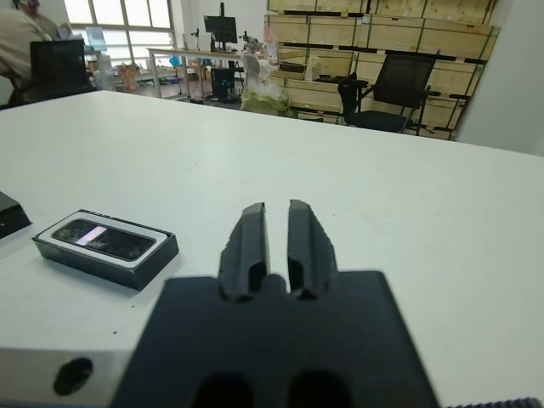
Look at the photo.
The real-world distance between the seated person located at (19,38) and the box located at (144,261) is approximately 246.3 cm.
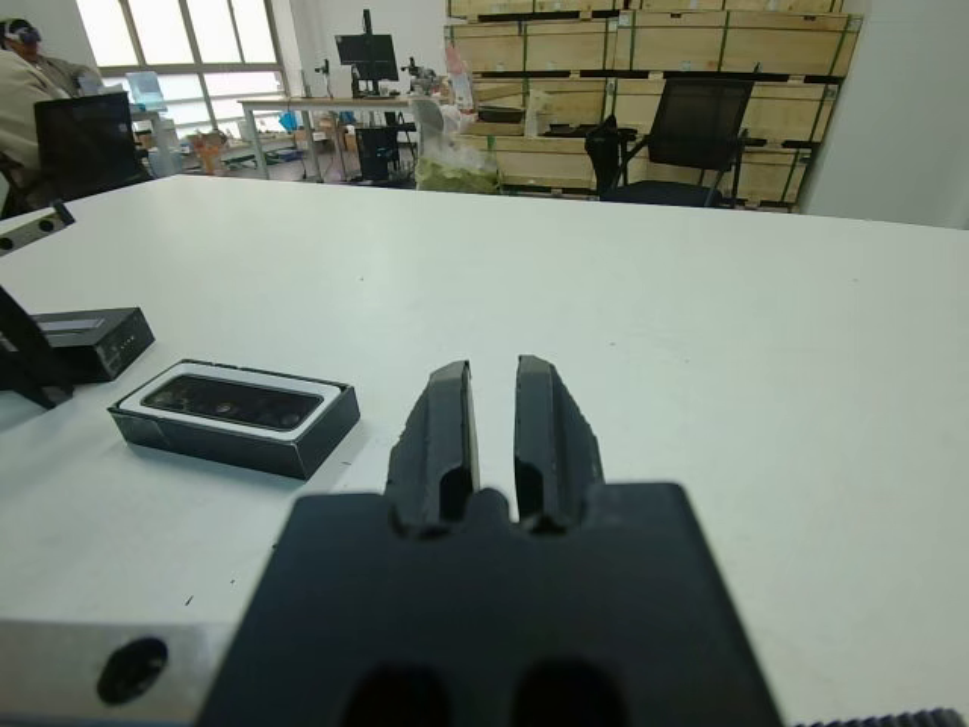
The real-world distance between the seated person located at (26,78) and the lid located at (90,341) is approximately 249.6 cm.
